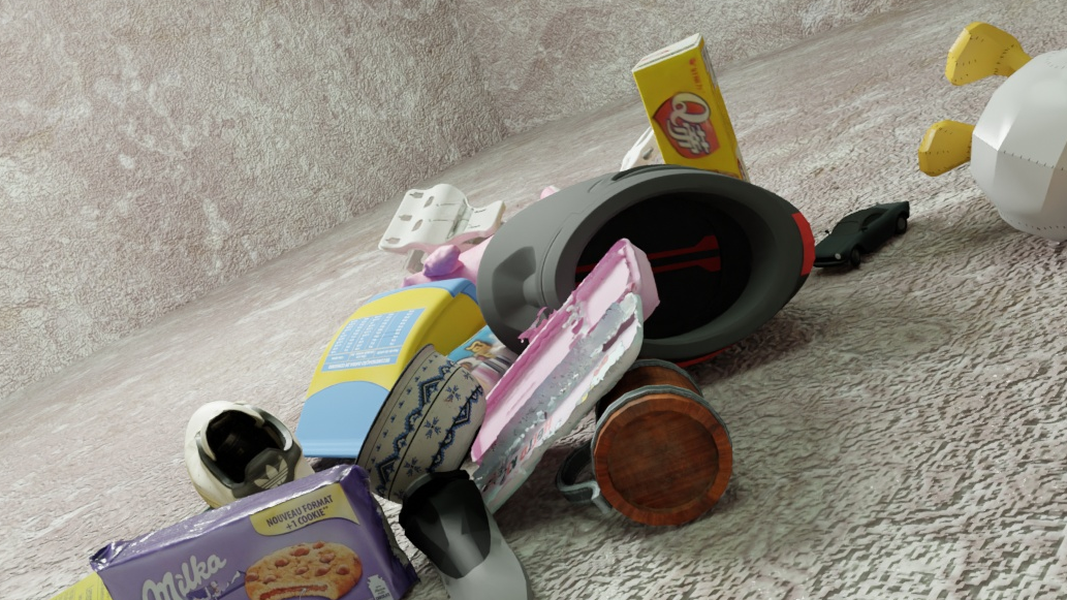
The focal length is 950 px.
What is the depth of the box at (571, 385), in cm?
66.1
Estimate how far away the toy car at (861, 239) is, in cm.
85.6
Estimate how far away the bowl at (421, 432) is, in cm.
66.8
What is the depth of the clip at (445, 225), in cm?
115.9
